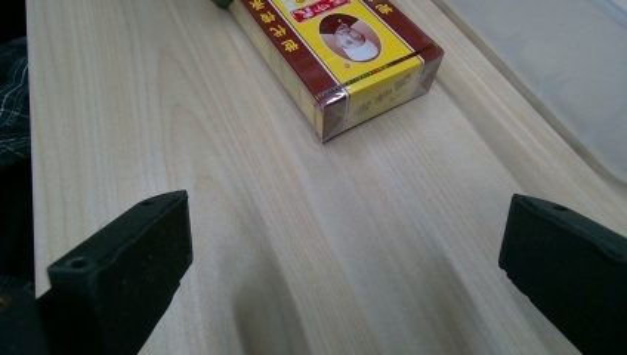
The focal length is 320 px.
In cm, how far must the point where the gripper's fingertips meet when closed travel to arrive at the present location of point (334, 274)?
3.0

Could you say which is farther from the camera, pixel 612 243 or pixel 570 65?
pixel 570 65

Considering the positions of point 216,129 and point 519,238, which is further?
point 216,129

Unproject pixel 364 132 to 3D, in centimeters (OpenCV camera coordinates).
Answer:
(2.3, -2.0, 14.6)

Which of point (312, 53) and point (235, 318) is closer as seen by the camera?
point (235, 318)

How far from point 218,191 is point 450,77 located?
0.12 meters

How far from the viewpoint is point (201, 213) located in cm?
13.4

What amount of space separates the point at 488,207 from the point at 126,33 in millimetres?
214

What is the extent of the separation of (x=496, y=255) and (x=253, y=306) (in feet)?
0.30

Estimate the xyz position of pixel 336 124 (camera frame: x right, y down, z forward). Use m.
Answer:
(0.010, -0.022, 0.138)

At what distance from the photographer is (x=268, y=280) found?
12.0 centimetres

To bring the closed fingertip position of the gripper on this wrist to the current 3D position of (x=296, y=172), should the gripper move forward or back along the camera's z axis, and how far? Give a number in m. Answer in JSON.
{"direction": "forward", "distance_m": 0.027}

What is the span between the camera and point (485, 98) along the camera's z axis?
14.9 cm

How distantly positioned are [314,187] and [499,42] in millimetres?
119

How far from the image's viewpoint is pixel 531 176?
0.427 ft

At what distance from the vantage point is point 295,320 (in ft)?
0.37

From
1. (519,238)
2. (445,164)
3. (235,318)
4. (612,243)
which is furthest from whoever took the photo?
(445,164)

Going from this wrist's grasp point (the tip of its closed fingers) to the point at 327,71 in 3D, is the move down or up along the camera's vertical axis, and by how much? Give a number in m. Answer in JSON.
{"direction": "up", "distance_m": 0.050}

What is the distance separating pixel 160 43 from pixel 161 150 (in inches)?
2.91

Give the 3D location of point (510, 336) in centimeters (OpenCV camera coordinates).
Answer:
(6.6, 5.3, 10.6)

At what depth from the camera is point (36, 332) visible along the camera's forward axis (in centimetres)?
4.5

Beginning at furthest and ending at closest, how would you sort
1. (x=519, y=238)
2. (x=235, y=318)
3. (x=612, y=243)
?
(x=235, y=318)
(x=519, y=238)
(x=612, y=243)

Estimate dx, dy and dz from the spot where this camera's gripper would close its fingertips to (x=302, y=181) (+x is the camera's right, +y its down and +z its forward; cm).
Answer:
(-1.3, -0.5, 2.5)

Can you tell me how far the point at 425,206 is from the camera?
0.13 meters

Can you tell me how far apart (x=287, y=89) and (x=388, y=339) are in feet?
0.37

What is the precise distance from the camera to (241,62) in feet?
0.56

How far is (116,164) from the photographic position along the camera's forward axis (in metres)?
0.15
